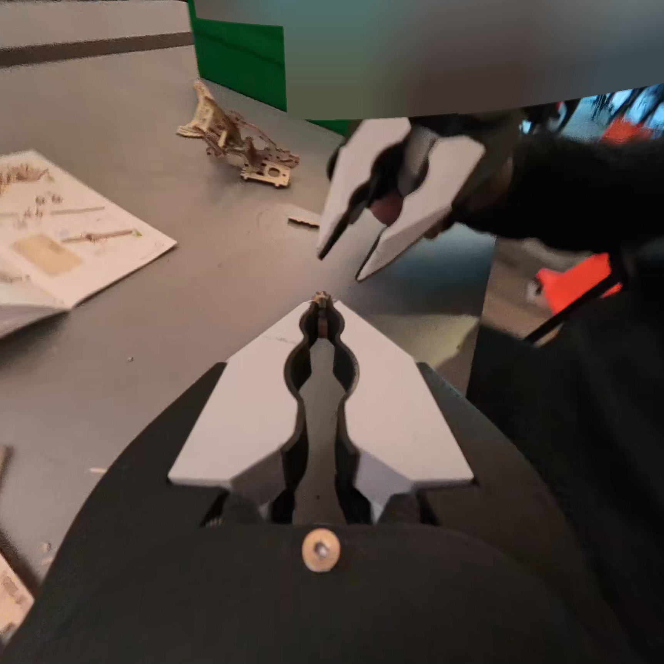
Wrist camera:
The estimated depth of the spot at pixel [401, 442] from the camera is 71 mm.
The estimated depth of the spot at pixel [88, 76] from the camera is 369 mm.
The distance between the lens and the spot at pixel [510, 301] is 1501 mm.
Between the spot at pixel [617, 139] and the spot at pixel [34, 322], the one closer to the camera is the spot at pixel [34, 322].
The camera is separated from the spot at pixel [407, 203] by 170 mm.
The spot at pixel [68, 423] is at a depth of 156 mm.
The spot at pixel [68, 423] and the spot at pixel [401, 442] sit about 176 mm from each other.
